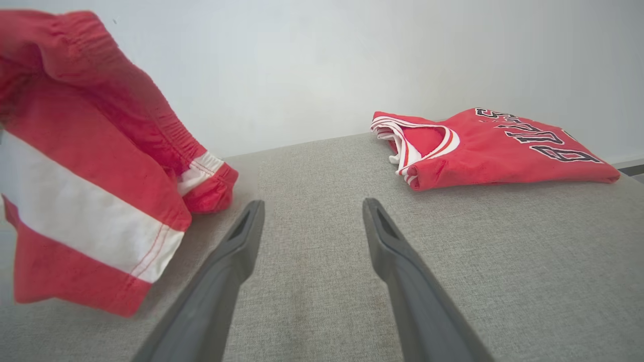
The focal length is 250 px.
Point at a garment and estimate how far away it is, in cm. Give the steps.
Position in the image: (91, 200)
Opposite edges: (118, 48), (118, 314)
Span in the image = 314 - 48 = 266 px
Physical span ≈ 17.1 cm
Depth = focal length * physical span / span in the image = 250 * 17.1 / 266 = 16.1 cm
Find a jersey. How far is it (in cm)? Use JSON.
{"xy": [488, 148], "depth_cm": 24.4}
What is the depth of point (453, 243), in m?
0.19
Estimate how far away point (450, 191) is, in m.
0.24
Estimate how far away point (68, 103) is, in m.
0.15
